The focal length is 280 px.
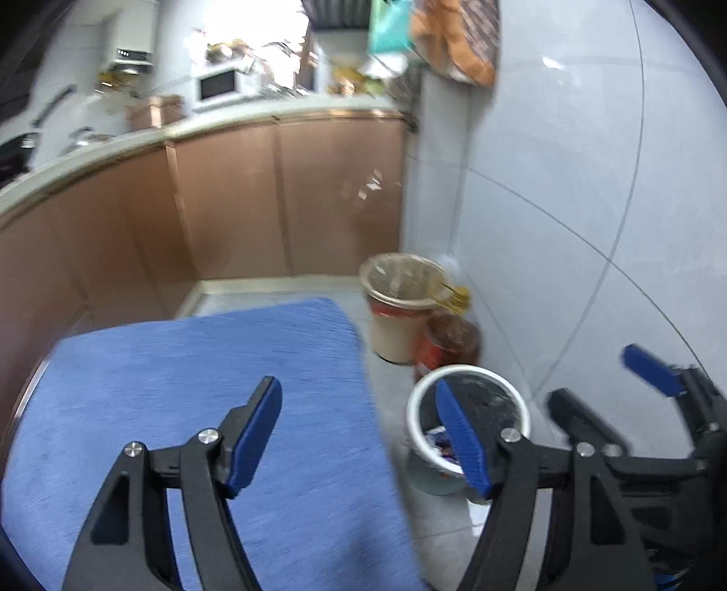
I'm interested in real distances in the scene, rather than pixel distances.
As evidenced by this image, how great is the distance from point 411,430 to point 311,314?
0.269 metres

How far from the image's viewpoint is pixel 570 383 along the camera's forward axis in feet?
1.137

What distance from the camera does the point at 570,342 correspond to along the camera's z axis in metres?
0.355

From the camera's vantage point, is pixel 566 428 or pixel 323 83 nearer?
pixel 566 428

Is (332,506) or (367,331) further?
(367,331)

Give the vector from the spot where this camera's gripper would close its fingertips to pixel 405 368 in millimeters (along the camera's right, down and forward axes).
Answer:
(146, 169, 754)

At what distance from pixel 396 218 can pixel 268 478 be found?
3.189ft

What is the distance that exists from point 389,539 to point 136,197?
1.038 metres

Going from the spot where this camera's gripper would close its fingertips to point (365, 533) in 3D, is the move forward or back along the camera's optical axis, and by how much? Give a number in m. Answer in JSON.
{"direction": "forward", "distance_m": 0.037}

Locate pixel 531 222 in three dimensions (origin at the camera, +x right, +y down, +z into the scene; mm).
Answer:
(331, -160, 449)

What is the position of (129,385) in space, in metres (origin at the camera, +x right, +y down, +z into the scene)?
(-0.304, 0.105, 0.261)

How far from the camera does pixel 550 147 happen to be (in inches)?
13.57

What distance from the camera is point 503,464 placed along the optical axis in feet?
0.208

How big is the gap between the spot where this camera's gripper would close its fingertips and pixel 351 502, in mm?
142

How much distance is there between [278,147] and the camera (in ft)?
2.702

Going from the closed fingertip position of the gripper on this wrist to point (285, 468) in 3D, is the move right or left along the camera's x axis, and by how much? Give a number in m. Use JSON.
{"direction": "left", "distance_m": 0.067}

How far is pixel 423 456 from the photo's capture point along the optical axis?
0.414 metres

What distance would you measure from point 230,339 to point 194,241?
2.997 ft

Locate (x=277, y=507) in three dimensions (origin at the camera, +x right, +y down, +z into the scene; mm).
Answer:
(-69, 169, 182)

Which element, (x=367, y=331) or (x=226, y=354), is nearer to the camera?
(x=226, y=354)

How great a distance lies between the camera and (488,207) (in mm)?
620

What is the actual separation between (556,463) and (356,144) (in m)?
0.982

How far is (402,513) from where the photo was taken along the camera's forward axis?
18.3cm

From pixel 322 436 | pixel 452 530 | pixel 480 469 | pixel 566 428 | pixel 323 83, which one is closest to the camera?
pixel 480 469

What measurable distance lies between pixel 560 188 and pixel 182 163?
115.8 centimetres

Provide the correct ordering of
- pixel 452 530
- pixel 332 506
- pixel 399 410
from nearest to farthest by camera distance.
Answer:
pixel 332 506
pixel 452 530
pixel 399 410

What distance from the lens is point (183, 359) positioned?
0.305 metres
